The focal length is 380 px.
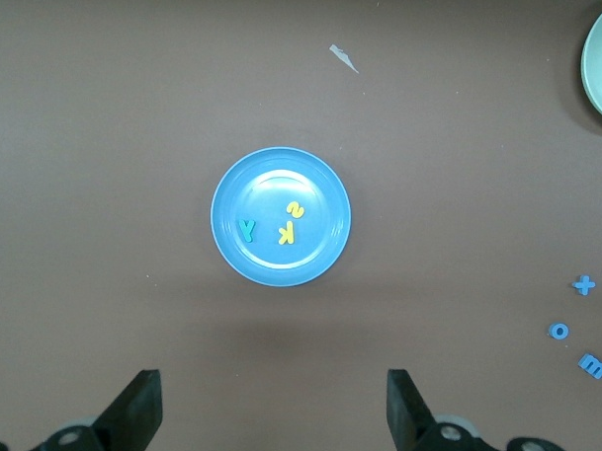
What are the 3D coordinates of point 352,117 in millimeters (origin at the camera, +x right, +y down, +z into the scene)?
(74, -156, 558)

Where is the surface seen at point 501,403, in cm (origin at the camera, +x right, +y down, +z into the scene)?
(31.1, 27.6, 58.3)

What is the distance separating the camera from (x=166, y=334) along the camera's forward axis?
57.5 cm

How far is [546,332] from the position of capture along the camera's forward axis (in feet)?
1.895

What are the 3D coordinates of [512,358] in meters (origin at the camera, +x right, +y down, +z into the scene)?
(0.324, 0.205, 0.580)

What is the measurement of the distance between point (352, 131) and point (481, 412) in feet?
1.554

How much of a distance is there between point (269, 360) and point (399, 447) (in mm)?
476

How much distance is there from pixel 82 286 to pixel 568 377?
756 mm

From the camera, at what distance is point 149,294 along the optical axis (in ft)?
1.874

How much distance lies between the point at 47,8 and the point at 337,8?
412 mm

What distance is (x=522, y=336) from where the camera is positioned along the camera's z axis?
1.895ft

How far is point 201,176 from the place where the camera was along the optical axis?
561 millimetres

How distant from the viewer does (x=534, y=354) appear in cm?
57.9

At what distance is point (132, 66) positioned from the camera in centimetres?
55.1

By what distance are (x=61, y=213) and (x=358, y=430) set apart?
0.558 metres

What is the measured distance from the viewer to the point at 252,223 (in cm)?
55.8

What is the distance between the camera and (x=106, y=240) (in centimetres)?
56.6

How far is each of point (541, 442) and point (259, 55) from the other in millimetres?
558
